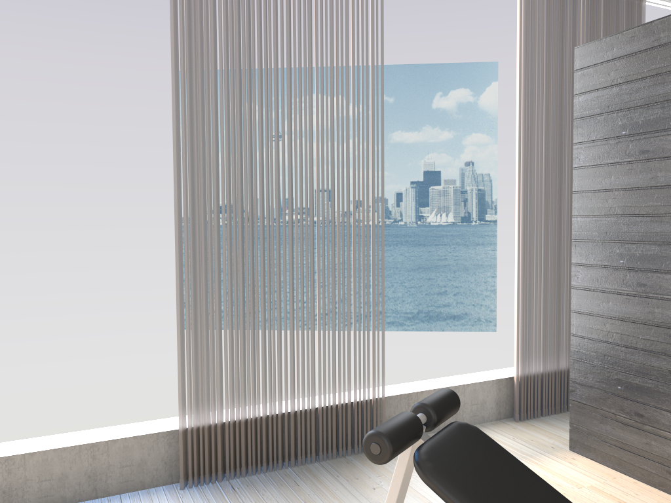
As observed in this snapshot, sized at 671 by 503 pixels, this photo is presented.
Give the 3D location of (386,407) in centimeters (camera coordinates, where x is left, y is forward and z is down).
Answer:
(-28, 326, 88)

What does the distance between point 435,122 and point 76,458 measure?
30.9 metres

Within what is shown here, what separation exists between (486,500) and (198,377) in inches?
66.8

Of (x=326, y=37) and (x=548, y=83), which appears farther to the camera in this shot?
(x=548, y=83)

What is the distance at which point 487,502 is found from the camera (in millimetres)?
1336

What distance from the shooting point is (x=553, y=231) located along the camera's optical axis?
3.66m

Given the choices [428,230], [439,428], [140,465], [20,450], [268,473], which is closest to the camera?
[20,450]

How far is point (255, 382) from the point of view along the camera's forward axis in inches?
113

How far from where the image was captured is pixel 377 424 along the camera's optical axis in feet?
10.6

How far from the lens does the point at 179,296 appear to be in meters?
2.67

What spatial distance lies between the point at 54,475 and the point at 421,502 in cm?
161

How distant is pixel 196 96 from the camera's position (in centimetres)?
269

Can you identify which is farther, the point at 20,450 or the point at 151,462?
the point at 151,462

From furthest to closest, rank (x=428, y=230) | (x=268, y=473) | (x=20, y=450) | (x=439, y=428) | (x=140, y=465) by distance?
1. (x=428, y=230)
2. (x=439, y=428)
3. (x=268, y=473)
4. (x=140, y=465)
5. (x=20, y=450)

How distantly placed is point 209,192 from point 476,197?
30.3 metres

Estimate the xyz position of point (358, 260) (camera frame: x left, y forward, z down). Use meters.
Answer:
(-0.12, 3.06, 0.05)

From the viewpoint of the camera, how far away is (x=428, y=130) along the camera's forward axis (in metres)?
31.8

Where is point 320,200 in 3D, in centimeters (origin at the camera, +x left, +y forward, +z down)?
(82, 3242, -287)

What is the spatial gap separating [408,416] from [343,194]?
1688 millimetres

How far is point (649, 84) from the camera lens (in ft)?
8.71

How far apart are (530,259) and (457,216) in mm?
28901

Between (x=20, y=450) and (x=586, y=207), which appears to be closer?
(x=20, y=450)

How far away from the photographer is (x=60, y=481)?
101 inches
